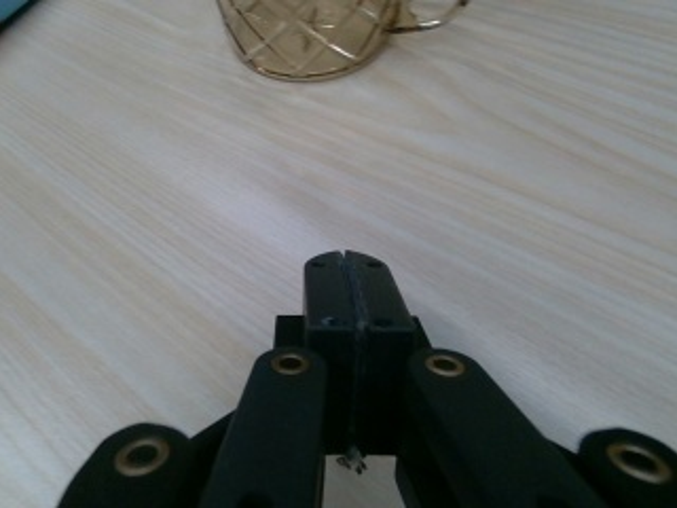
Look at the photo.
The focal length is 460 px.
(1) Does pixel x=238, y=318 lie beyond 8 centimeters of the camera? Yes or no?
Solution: yes
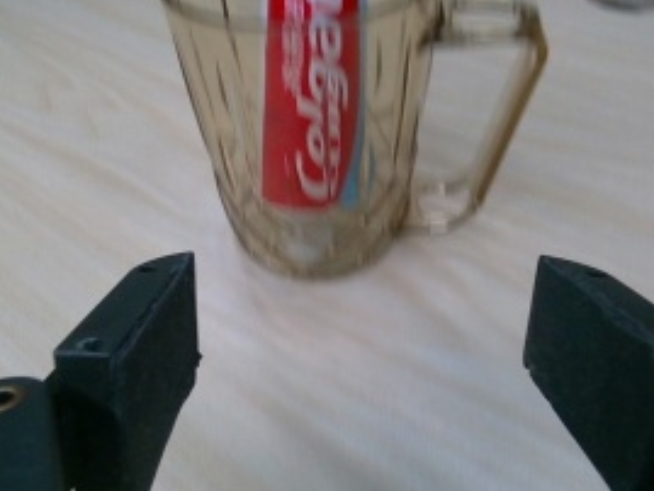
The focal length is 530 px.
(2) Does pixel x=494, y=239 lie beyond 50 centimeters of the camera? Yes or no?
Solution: no
